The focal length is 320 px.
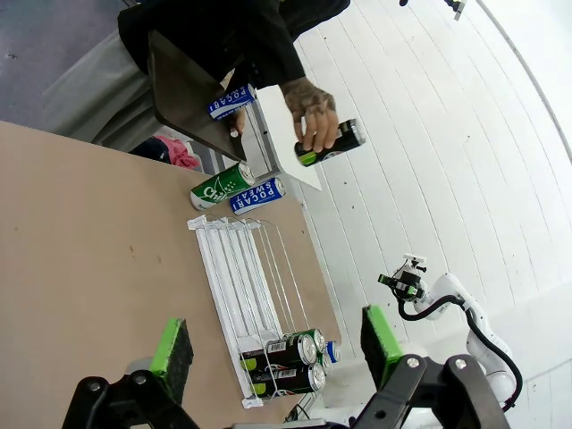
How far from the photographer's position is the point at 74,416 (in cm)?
6.7

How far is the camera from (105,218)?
41.8cm

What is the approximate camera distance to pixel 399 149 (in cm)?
203.8

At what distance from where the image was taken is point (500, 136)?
5.865 feet

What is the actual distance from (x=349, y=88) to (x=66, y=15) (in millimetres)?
1992

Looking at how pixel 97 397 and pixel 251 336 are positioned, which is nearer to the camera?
pixel 97 397

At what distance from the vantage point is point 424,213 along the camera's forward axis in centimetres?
195.4

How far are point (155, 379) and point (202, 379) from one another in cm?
45.5

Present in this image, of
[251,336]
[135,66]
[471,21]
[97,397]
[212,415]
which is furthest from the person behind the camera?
[471,21]

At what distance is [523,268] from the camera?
1669 millimetres

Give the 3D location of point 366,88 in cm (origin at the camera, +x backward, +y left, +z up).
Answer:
(-214.9, -58.6, 93.3)

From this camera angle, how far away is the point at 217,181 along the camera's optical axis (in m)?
0.596

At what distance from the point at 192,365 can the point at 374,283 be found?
5.706ft

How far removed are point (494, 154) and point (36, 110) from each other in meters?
2.605

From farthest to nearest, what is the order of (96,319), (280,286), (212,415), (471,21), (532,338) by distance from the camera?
(471,21) → (532,338) → (280,286) → (212,415) → (96,319)

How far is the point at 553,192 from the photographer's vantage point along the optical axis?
1.621 meters

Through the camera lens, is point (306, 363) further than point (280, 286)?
No

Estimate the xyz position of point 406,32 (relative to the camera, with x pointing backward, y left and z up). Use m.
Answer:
(-2.069, -0.921, 1.412)

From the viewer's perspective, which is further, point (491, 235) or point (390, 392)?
point (491, 235)

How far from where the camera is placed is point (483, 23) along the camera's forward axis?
1.847 m

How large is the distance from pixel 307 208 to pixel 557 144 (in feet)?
6.188

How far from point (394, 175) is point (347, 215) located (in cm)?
41.5

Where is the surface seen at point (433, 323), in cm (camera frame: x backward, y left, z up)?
(-187.0, -95.3, -67.9)
